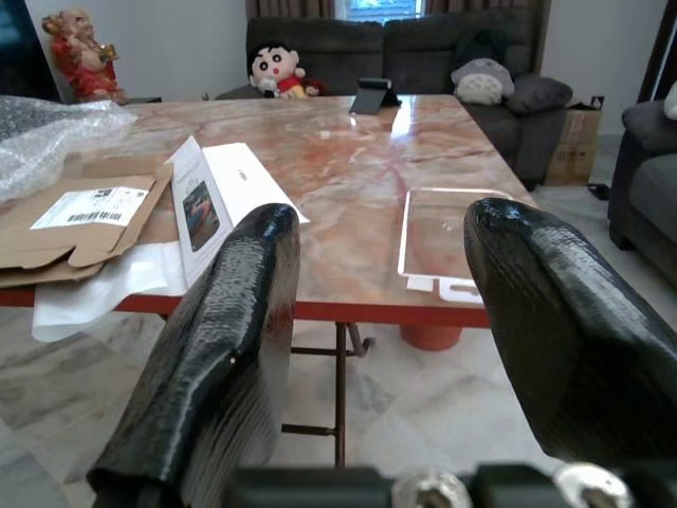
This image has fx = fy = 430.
1. Which is the more faraway one, pixel <371, 409> or pixel <436, 120>? Return JSON.
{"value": "pixel <371, 409>"}
2. Which is the more faraway one, pixel <255, 276> or pixel <420, 457>? Return JSON.
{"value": "pixel <420, 457>"}
3. Which is the more faraway one, pixel <208, 192> or pixel <388, 188>? Return JSON.
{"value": "pixel <388, 188>"}
4. How far is pixel <262, 270> from where the picture was taken in cm? Return JSON.
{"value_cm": 6.5}
5. Pixel <420, 457> to pixel <262, 270>, how far in cm? Return JSON.
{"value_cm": 103.5}
6. How far apart, point to point, are pixel <208, 192> and pixel <255, 276> in cm? Return JSON.
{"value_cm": 40.0}
7. Please determine how far apart pixel <436, 120> and pixel <388, 188> are. I need it in cm. Return JSON.
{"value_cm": 37.7}
